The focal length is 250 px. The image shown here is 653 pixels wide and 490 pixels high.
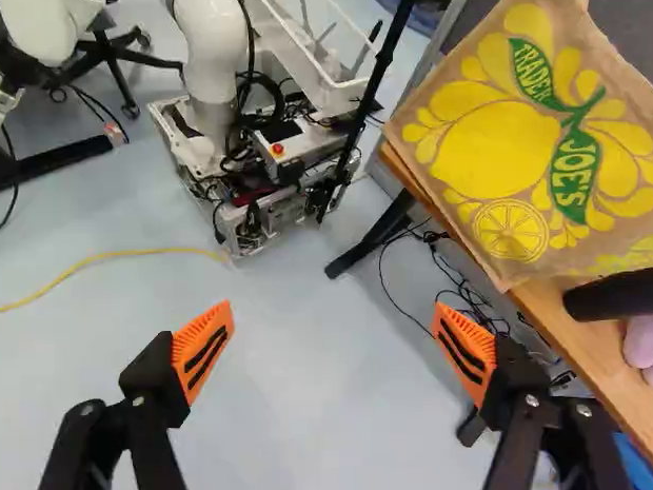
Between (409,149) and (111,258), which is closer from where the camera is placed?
(409,149)

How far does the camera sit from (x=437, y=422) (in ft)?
3.19

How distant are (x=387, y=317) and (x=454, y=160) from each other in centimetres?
80.6

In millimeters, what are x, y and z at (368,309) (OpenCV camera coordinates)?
(187, 291, 1122)

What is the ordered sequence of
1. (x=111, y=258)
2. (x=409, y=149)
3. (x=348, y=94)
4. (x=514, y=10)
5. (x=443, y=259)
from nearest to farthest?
(x=514, y=10), (x=409, y=149), (x=348, y=94), (x=111, y=258), (x=443, y=259)

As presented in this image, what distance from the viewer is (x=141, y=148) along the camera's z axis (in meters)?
1.22

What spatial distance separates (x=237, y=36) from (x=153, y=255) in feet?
2.77

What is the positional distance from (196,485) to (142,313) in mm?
593

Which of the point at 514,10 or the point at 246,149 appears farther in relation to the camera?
the point at 246,149

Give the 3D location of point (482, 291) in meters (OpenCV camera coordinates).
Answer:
(0.797, 0.237, 1.256)

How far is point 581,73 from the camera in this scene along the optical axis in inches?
13.73

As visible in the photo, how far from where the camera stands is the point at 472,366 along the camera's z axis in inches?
3.77

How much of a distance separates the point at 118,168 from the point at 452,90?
1.35m

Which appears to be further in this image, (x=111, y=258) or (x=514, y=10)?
(x=111, y=258)

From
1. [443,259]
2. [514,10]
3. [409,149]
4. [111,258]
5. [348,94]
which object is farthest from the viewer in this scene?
[443,259]

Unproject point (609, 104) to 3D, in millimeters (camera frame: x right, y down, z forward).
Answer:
(397, -197, 338)

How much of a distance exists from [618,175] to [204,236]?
1.21 m

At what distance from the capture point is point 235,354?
3.050ft

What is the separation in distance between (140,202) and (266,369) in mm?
885

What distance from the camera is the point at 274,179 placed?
79.2 centimetres

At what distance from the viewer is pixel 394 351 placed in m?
1.06

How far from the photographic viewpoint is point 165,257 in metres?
1.03

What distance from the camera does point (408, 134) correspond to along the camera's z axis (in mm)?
542
